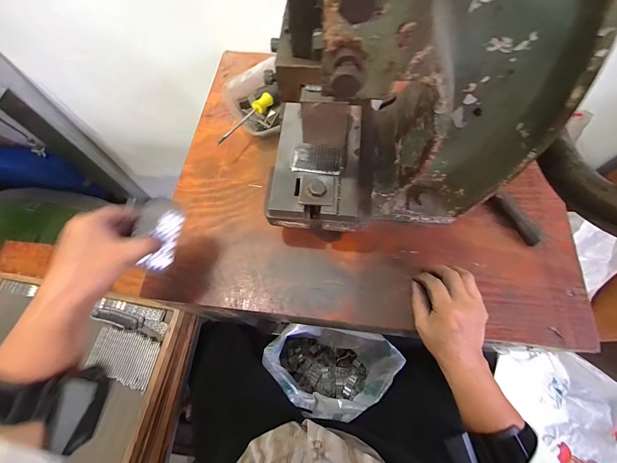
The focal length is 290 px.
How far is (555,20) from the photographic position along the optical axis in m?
0.220

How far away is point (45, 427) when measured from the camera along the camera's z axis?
24.0cm

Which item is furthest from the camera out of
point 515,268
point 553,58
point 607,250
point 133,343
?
point 607,250

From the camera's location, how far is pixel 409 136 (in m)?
0.336

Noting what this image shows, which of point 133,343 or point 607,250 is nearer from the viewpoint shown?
point 133,343

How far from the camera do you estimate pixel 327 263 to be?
41.0cm

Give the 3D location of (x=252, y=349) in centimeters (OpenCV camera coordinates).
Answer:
(-16.7, 35.2, 86.1)

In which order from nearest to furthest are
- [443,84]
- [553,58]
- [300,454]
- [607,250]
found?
[443,84] < [553,58] < [300,454] < [607,250]

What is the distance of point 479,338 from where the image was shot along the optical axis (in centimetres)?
34.3

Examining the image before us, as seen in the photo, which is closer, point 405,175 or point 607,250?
point 405,175

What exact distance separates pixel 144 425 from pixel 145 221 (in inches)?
14.36

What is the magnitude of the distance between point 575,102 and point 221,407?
940mm

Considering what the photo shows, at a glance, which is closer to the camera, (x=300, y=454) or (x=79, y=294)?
(x=79, y=294)

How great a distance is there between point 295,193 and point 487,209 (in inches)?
11.76

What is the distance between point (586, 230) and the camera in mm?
541

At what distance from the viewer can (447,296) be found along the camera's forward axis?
0.334 m

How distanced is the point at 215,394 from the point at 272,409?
0.539 ft

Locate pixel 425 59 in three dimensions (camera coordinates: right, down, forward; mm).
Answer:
(81, -119, 198)

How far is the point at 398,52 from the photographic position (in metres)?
0.173

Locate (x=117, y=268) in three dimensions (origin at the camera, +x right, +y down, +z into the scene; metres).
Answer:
(-0.186, 0.036, 0.281)

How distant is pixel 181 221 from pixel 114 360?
1.146 feet

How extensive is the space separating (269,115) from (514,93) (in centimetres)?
34.1

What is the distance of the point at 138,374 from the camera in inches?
19.33
